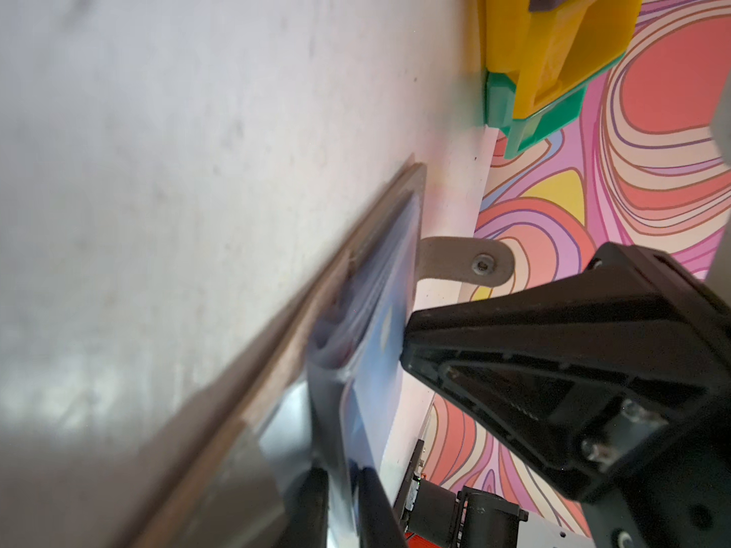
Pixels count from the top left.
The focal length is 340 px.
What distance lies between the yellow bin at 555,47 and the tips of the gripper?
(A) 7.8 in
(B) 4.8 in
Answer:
A
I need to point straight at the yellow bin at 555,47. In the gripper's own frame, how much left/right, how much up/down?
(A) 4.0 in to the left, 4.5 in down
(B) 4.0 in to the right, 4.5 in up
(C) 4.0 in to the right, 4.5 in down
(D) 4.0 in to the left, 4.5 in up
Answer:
B
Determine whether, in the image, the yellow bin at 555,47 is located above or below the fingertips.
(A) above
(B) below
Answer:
A
